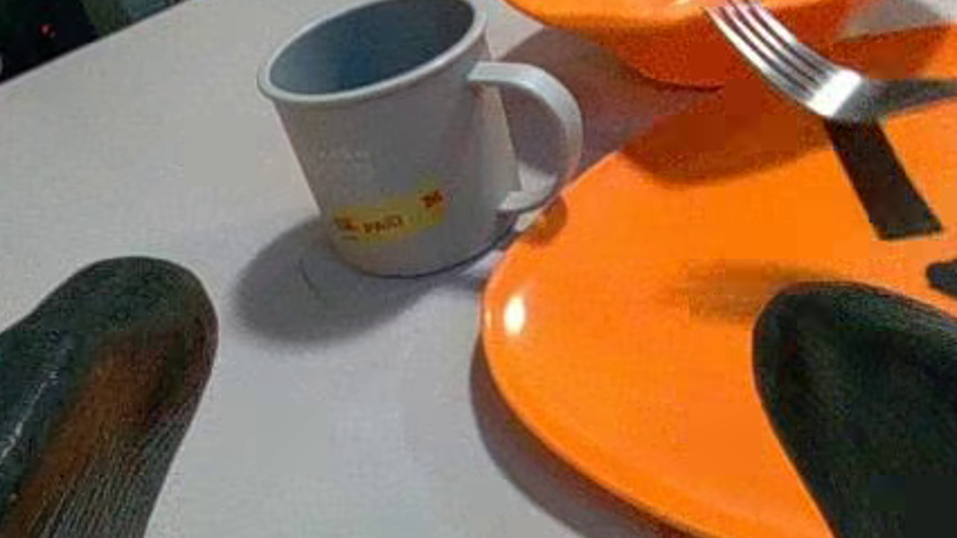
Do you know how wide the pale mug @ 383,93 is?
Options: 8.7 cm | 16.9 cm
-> 8.7 cm
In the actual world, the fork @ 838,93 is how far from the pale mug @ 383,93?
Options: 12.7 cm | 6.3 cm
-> 12.7 cm
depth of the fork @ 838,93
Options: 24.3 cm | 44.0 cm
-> 24.3 cm
